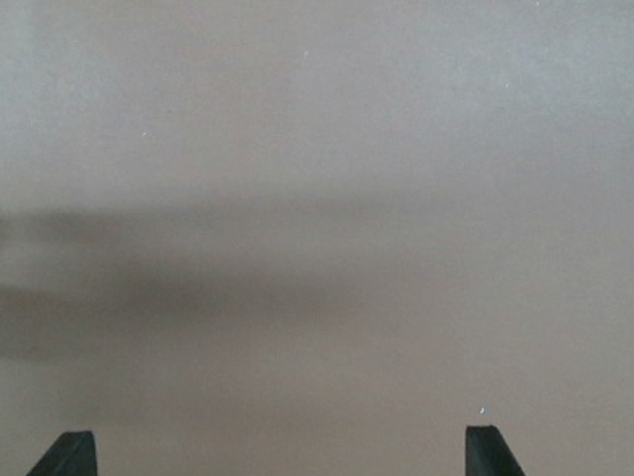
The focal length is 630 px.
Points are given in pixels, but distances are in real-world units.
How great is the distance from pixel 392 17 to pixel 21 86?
395 mm

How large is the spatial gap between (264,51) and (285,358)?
316mm

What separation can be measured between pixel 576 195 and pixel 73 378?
57.0 cm

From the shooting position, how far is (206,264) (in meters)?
0.661

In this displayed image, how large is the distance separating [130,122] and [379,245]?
28.6 centimetres

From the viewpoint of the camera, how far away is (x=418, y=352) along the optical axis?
2.096 ft

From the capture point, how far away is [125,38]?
2.068ft

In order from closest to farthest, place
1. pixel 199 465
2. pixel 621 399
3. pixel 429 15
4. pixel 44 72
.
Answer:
pixel 429 15 → pixel 621 399 → pixel 44 72 → pixel 199 465

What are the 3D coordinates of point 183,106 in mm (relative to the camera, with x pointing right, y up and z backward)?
(-135, 134, -633)

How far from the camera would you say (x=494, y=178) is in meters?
0.594

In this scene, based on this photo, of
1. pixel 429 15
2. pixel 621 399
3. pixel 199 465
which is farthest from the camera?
pixel 199 465

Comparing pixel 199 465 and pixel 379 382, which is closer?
pixel 379 382

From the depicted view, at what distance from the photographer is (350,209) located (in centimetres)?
62.4

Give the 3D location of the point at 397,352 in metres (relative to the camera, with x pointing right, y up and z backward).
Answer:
(0.082, -0.116, -0.643)

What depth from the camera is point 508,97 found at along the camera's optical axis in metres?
0.578

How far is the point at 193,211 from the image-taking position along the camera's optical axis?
65.2 cm

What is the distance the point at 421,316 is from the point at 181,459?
1.033 ft

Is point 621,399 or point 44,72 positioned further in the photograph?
point 44,72

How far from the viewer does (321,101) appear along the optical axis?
60.8 centimetres

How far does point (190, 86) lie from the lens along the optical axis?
62.8cm

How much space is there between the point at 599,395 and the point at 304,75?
427 mm

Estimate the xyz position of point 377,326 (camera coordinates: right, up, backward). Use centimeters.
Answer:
(6.2, -8.9, -64.1)

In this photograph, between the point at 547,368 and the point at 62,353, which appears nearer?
the point at 547,368
